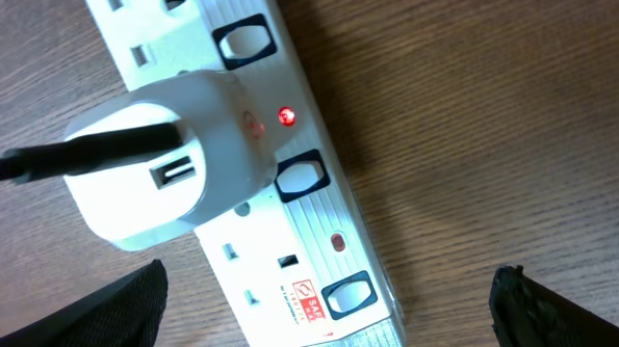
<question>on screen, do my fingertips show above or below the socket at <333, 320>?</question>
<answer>above</answer>
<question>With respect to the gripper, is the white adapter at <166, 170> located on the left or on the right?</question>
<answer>left</answer>
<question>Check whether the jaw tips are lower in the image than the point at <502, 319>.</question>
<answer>no</answer>
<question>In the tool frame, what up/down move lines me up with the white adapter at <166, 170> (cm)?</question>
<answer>up by 2.6 cm</answer>
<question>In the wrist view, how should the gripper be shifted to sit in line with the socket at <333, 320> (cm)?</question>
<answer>right by 0.1 cm and down by 4.7 cm</answer>
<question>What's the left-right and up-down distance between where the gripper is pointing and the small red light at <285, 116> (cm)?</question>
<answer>left by 1.7 cm and up by 3.3 cm</answer>
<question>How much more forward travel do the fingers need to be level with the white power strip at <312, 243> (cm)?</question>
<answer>3.6 cm</answer>
